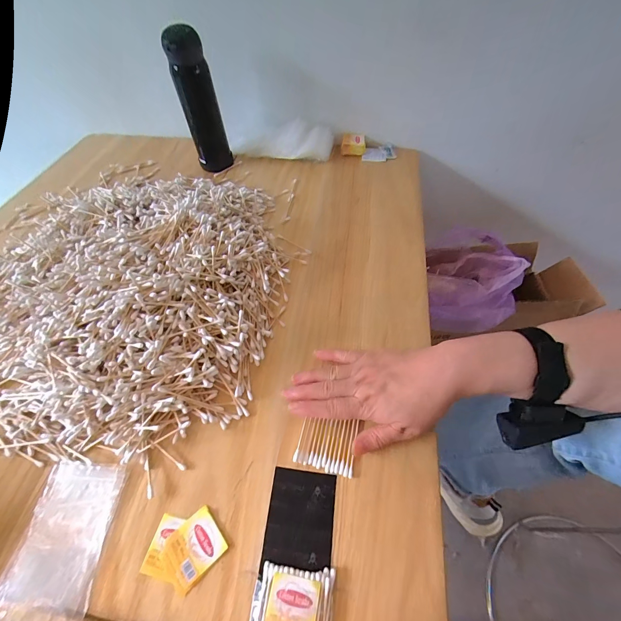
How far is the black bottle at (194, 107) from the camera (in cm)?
54.3
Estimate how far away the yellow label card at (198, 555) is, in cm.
27.2
